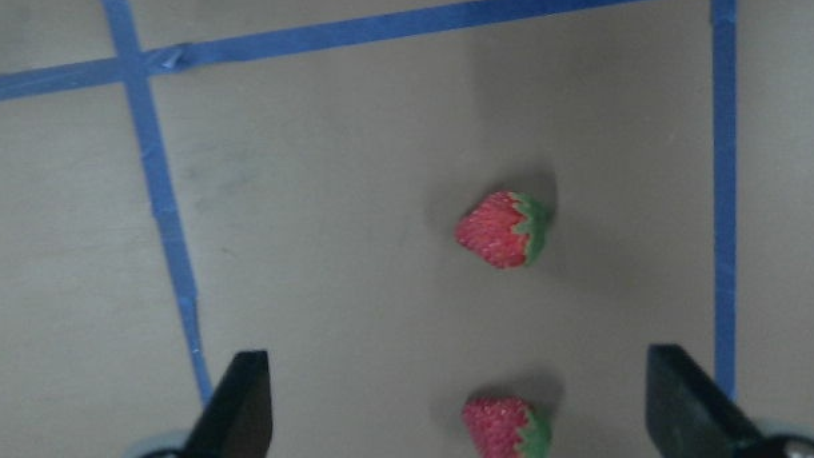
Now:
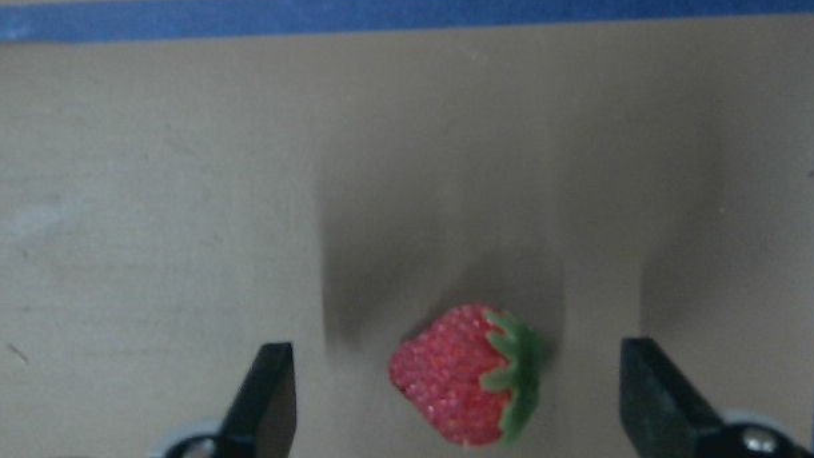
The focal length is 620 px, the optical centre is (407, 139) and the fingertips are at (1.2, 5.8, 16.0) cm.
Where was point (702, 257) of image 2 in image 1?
[638, 147]
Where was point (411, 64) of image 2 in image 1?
[452, 51]
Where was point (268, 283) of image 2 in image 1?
[378, 194]
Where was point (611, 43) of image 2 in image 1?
[572, 24]
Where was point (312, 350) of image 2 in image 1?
[407, 231]
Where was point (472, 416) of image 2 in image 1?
[509, 249]
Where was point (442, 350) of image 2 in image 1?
[487, 217]
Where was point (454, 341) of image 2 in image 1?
[494, 211]
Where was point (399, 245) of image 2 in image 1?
[454, 162]
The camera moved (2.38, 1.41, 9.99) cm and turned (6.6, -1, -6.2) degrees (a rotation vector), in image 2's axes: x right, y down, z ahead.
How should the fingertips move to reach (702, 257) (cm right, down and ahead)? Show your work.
In image 1: (638, 147)
Lens distortion: small
Without the rotation = (638, 147) rotated by (-6.6, 1, 6.2) degrees = (647, 245)
Shift in x = 647 - 702 = -55 px
Pixels from centre = 647 - 407 = 240 px
Depth = (focal length * move right - pixels from centre * move ahead) / shift = (620 * 2.38 - 240 * 9.99) / (-55) = (1475.6 - 2397.6) / (-55) = -922 / (-55) = 16.8 cm
Right of the camera = (x - centre x) * depth / focal length = (702 - 407) * 16.8 / 620 = 8.0 cm
Down from the camera = (y - centre y) * depth / focal length = (257 - 139) * 16.8 / 620 = 3.2 cm
From the fingertips = (right, down, depth) - fingertips = (8.0, 3.2, 16.8) - (1.2, 5.8, 16.0) = (6.8, -2.6, 0.8) cm
Would the fingertips close on that exact spot? no
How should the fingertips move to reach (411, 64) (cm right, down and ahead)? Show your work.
In image 1: (452, 51)
Lens distortion: small
Without the rotation = (452, 51) rotated by (-6.6, 1, 6.2) degrees = (468, 129)
Shift in y = 129 - 64 = 65 px
Pixels from centre = 129 - 139 = -10 px
Depth = (focal length * move down - pixels from centre * move ahead) / shift = (620 * 1.41 - (-10) * 9.99) / 65 = (874.2 - (-99.9)) / 65 = 974.1 / 65 = 15.0 cm
Right of the camera = (x - centre x) * depth / focal length = (411 - 407) * 15.0 / 620 = 0.1 cm
Down from the camera = (y - centre y) * depth / focal length = (64 - 139) * 15.0 / 620 = -1.8 cm
From the fingertips = (right, down, depth) - fingertips = (0.1, -1.8, 15.0) - (1.2, 5.8, 16.0) = (-1.1, -7.6, -1.0) cm
Would the fingertips close on that exact spot? no
